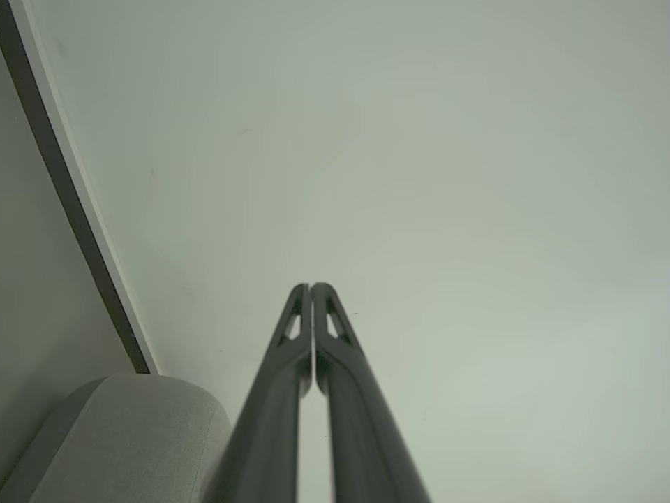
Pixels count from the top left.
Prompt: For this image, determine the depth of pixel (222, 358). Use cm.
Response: roughly 87.8 centimeters

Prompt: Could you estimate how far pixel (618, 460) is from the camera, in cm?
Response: roughly 119.6 centimeters

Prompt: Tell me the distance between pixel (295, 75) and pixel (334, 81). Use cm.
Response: roughly 6.3 centimeters

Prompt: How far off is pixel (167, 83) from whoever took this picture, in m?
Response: roughly 0.536 meters

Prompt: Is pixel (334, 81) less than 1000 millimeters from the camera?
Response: yes

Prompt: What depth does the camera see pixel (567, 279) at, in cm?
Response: roughly 76.8 centimeters

